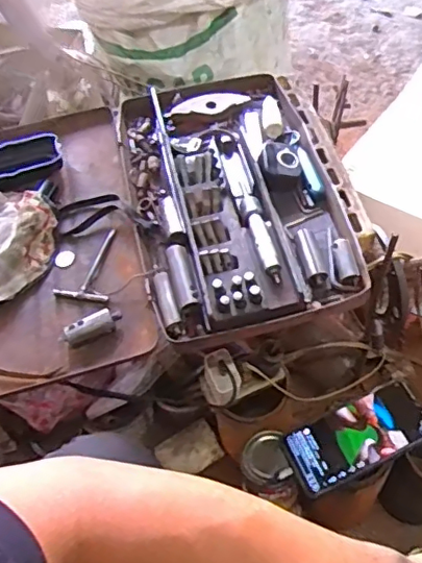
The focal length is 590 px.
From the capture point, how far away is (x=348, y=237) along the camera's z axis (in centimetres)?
60.3

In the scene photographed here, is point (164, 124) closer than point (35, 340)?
No

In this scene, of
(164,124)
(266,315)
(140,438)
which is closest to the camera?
(266,315)

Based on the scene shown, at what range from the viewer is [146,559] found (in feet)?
1.11

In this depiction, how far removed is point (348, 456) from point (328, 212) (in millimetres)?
266

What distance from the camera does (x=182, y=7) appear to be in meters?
0.86

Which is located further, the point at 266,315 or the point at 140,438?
the point at 140,438

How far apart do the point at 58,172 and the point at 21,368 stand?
0.25m

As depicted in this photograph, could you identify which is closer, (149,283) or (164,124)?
(149,283)

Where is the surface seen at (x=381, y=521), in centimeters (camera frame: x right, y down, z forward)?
(23.2, 32.1, 80.1)

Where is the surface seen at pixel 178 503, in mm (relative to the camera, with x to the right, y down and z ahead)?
(-17, 127, 360)

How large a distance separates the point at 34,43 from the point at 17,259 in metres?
0.28

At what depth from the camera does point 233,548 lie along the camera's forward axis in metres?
0.36

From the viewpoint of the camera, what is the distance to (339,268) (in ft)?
1.93

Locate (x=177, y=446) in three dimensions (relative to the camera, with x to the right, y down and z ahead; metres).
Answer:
(-0.041, 0.222, 0.842)

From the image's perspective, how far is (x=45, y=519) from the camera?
318mm

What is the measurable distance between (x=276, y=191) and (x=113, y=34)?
1.521ft

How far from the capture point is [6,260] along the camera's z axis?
632mm

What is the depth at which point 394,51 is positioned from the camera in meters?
1.36

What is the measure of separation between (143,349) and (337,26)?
3.920 ft

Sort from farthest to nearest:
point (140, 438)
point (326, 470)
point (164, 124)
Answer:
point (140, 438), point (164, 124), point (326, 470)

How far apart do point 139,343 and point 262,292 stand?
4.83 inches

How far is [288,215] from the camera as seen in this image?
0.64 m
